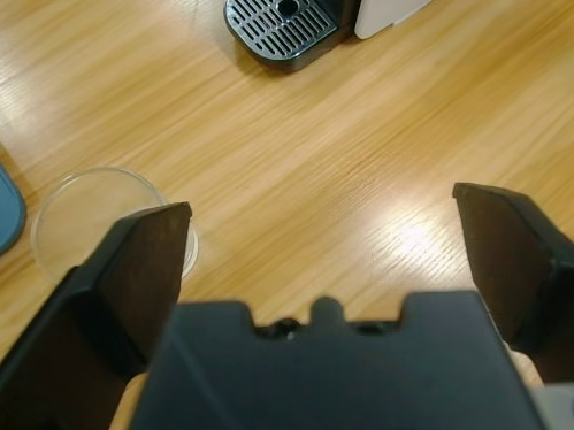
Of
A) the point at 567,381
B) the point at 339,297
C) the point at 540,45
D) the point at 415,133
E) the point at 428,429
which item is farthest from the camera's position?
the point at 540,45

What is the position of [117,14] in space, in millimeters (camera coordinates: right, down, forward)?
(-152, -182, 330)

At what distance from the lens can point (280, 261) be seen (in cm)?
28.1

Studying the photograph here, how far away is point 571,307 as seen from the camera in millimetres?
69

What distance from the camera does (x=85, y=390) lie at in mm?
77

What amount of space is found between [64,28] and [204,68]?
0.129 meters

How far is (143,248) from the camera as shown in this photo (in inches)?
3.73

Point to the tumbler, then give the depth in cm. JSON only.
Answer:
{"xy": [97, 220], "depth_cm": 28.7}

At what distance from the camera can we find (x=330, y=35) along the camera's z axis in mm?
302

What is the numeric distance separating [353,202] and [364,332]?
24.6cm

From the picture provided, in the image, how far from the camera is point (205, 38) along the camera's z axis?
326 mm

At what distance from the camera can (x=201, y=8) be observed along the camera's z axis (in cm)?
33.3

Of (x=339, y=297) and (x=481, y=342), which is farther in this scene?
(x=339, y=297)

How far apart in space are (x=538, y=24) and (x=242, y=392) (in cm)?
45.2

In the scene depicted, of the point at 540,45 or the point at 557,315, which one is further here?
the point at 540,45

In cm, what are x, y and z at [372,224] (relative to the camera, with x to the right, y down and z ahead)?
(7.3, 0.8, 28.9)

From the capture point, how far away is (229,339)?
5.5cm

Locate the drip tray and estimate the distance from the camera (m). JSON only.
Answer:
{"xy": [288, 15], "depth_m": 0.304}
